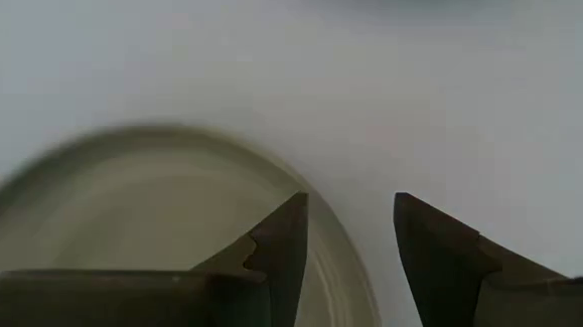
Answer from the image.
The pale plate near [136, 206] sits 11.1 cm from the gripper's fingertips.
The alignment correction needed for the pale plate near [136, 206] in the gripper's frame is 10.0 cm to the left and 2.5 cm down.
